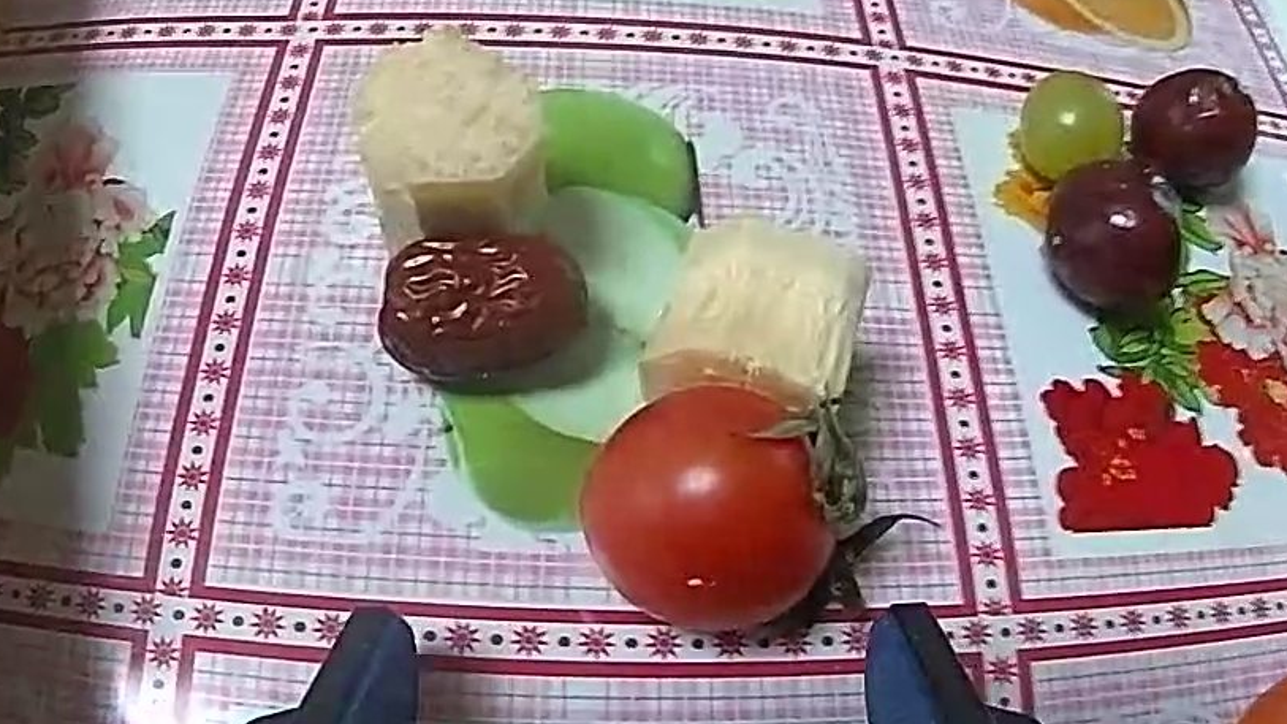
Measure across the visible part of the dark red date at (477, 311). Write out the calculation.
Actual span: about 3.2 cm
Opposite edges: (378, 319), (590, 304)
Apparent span = sqrt((590 - 378)^2 + (319 - 304)^2) = 213 px
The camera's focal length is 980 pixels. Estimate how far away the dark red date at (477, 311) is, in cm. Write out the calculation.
Distance = focal length * actual span / apparent span = 980 * 3.2 / 213 = 14.7 cm
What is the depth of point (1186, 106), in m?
0.174
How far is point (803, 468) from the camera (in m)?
0.115
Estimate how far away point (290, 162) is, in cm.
17.1
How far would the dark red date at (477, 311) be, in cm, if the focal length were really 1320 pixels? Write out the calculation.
Distance = focal length * actual span / apparent span = 1320 * 3.2 / 213 = 19.8 cm
